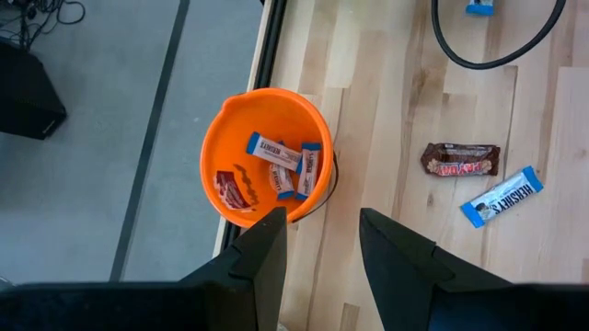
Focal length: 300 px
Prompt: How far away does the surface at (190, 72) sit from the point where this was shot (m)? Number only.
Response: 1.63

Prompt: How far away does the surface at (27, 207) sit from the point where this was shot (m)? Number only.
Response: 1.91

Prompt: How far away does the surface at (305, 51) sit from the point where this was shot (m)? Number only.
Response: 0.50

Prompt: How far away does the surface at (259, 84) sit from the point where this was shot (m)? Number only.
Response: 0.50

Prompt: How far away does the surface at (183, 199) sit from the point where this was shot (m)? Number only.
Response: 1.53

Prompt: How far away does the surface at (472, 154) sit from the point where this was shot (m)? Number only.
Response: 0.38

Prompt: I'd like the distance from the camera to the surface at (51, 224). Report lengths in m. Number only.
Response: 1.83

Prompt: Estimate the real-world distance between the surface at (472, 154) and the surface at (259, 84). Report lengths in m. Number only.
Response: 0.34

